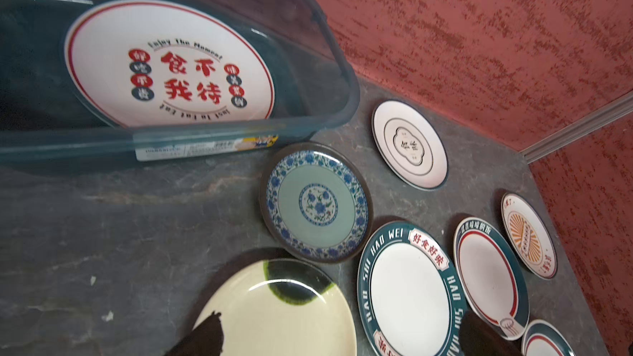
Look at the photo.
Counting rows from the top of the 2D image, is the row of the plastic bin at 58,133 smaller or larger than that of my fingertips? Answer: Smaller.
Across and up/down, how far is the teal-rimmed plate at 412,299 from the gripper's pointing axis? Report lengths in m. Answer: 0.096 metres to the right, 0.179 metres down.
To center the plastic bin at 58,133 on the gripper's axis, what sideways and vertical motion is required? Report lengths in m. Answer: 0.164 metres to the left, 0.051 metres up.
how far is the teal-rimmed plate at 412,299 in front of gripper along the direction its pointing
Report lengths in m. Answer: Approx. 0.162 metres.
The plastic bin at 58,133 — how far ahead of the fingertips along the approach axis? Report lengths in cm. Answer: Approx. 8.1 centimetres.
